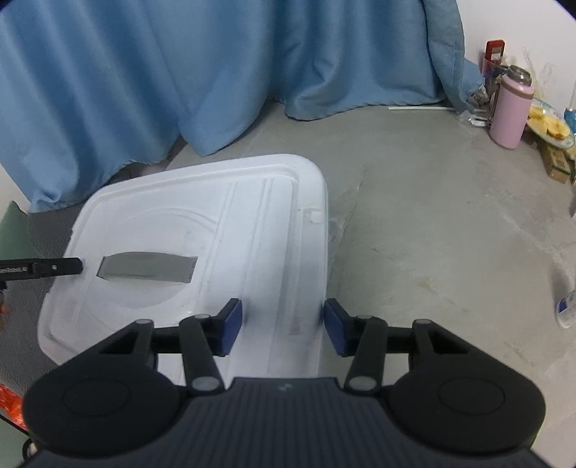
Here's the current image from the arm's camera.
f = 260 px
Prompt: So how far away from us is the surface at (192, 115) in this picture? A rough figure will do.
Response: 0.62 m

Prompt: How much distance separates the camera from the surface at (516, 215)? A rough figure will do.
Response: 0.33 m

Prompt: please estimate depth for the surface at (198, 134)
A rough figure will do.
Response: 0.61 m

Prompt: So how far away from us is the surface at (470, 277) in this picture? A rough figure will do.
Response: 0.30 m

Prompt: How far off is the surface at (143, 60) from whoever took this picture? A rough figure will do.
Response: 0.53 m

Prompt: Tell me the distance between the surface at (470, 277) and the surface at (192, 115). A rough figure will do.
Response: 0.71 m

